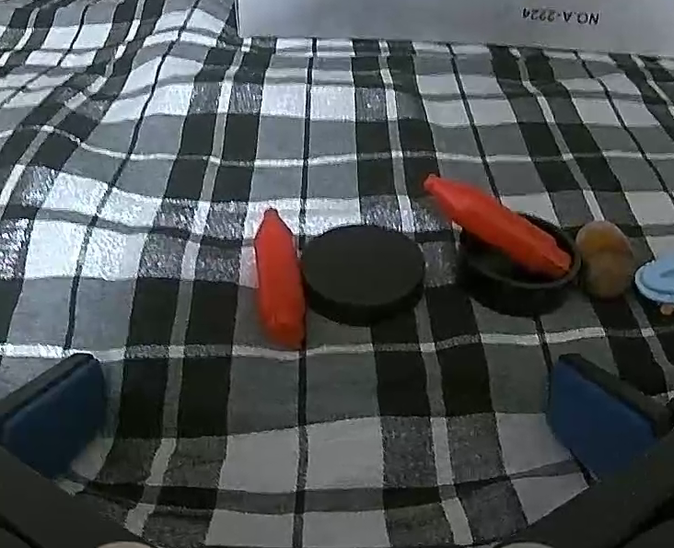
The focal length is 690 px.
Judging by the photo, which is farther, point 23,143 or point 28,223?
point 23,143

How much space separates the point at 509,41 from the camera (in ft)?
0.938

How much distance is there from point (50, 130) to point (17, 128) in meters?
0.014

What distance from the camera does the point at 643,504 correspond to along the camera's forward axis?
0.228ft

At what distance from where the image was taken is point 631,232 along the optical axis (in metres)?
0.200

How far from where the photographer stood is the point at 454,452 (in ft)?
0.472

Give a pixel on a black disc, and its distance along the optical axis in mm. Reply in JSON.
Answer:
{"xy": [364, 274], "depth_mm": 177}

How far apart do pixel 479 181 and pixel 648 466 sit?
15.3 centimetres

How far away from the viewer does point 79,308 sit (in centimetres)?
16.9

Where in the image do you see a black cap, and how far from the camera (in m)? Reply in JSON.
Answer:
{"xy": [517, 278], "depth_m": 0.178}

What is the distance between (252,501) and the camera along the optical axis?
134 mm

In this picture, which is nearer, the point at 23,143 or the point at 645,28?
the point at 23,143

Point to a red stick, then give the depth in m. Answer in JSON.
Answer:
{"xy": [277, 278], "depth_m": 0.172}

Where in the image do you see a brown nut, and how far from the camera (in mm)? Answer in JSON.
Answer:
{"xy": [605, 246], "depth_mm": 180}

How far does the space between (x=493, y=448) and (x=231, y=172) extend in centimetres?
12.4

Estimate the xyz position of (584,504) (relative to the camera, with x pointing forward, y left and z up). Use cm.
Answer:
(7.1, -2.7, -2.6)

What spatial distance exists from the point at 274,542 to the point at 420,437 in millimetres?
39

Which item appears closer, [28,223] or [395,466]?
[395,466]

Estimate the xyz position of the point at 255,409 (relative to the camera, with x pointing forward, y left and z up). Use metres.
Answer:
(0.152, 0.018, -0.030)

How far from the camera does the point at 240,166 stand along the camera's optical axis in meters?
0.222

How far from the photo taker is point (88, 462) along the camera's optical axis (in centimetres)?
13.9
